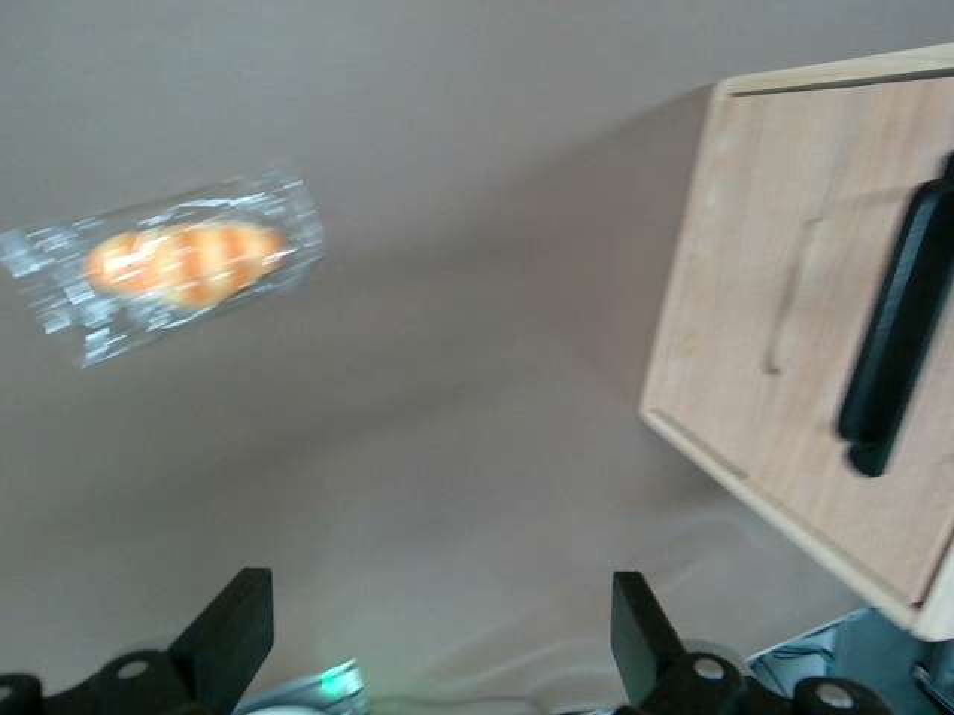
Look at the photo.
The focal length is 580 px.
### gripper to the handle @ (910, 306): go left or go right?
Confirmed: right.

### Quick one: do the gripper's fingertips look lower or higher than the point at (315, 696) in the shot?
In the shot, the gripper's fingertips appear higher than the point at (315, 696).

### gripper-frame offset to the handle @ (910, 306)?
The gripper should go 25.8 cm to the right, 5.8 cm up and 17.5 cm forward.

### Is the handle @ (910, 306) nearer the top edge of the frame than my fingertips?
Yes.

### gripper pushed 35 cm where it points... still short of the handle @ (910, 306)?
No

